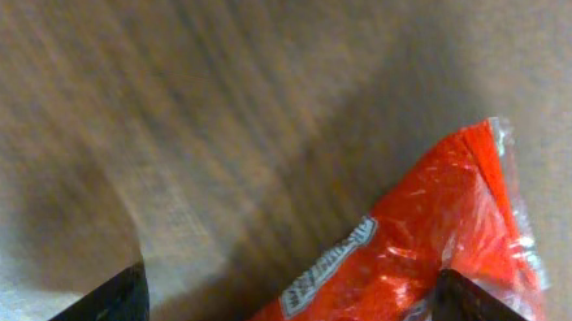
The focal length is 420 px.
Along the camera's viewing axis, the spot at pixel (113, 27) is 8.1 centimeters out.
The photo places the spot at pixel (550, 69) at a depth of 14.5 centimeters.
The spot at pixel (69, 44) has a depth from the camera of 7.8 centimeters.
